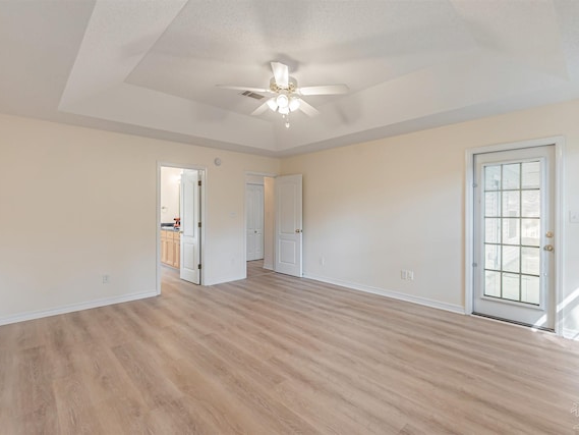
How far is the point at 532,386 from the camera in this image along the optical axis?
213 centimetres

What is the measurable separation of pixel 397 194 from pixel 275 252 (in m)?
3.15

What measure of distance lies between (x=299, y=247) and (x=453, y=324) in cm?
317

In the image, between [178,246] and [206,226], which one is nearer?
[206,226]

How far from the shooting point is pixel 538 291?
319 cm

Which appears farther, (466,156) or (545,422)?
(466,156)

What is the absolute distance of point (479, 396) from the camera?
204 cm

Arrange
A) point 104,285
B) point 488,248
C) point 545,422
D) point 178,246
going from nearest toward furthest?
point 545,422 → point 488,248 → point 104,285 → point 178,246

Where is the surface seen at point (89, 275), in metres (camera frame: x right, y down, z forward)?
(-2.81, 0.82, 4.19)

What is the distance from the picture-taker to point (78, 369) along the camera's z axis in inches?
101

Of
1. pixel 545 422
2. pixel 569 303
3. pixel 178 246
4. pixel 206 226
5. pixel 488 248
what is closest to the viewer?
pixel 545 422

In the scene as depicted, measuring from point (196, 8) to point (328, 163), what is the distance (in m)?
3.57

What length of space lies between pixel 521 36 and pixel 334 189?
134 inches

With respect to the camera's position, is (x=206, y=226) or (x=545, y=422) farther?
(x=206, y=226)

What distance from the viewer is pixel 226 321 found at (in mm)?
3622

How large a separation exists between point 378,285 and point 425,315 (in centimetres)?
103

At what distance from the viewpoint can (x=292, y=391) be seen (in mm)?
2177

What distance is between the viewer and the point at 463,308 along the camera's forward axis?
3.72 m

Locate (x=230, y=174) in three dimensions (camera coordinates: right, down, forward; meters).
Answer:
(-1.13, -0.83, 5.63)

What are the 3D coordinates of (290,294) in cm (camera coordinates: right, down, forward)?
(3, 127, 473)

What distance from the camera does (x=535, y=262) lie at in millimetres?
3226

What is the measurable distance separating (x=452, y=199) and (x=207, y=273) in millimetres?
4193

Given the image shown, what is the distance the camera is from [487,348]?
2752mm
